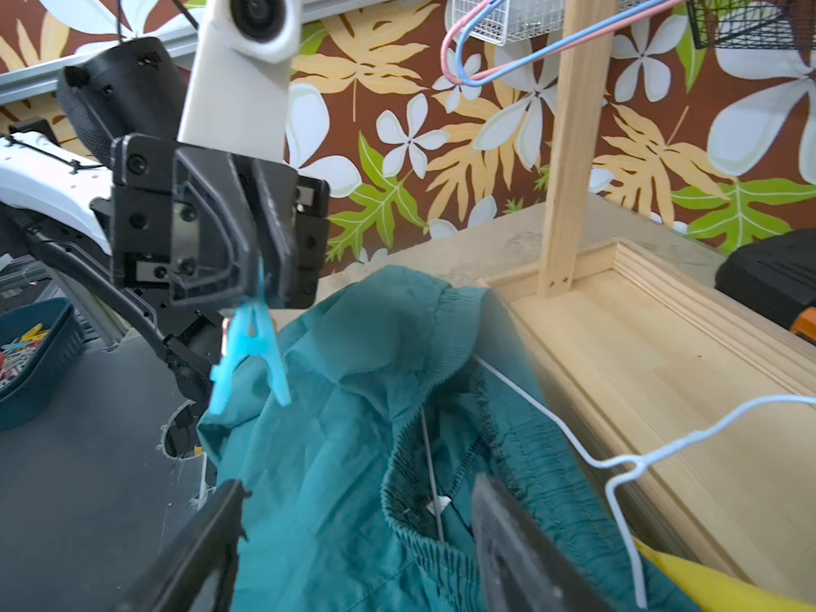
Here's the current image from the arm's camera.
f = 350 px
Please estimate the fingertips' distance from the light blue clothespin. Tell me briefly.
Looks like 6.5 centimeters.
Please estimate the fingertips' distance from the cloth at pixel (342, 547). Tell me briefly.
Looks like 14.5 centimeters.
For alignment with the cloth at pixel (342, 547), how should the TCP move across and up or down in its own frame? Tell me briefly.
Move 0.9 centimeters to the left and 13.0 centimeters down.
